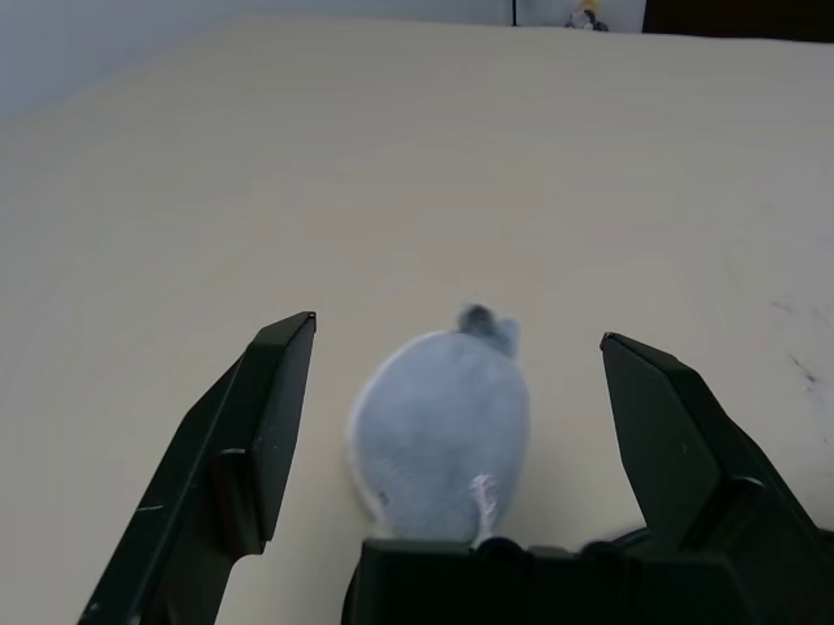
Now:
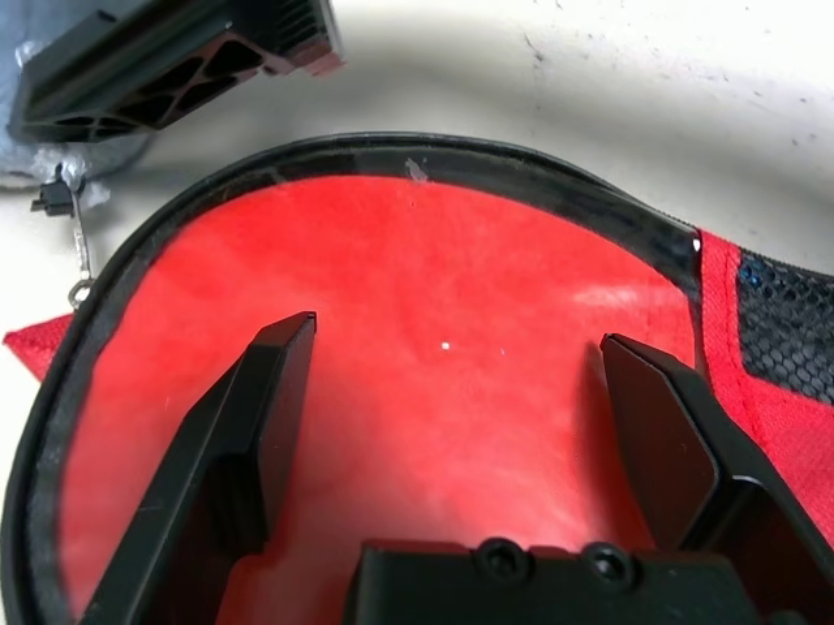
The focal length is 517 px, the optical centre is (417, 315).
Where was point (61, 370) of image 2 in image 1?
out of view
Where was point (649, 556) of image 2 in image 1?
on the gripper
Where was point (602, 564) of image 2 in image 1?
on the gripper
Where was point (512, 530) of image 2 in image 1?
out of view
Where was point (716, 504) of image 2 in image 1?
on the gripper
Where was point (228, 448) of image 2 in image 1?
on the gripper
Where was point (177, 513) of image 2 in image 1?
on the gripper
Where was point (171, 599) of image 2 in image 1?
on the gripper
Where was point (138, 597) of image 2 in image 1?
on the gripper
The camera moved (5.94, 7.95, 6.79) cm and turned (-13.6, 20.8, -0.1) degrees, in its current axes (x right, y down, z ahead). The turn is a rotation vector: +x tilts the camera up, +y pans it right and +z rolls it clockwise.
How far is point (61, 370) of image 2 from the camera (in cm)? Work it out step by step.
In image 1: out of view, so can't triangulate
Depth ~ 13.1 cm
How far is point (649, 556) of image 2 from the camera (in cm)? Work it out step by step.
In image 1: it moves with the camera, so can't triangulate
Depth ~ 6.1 cm
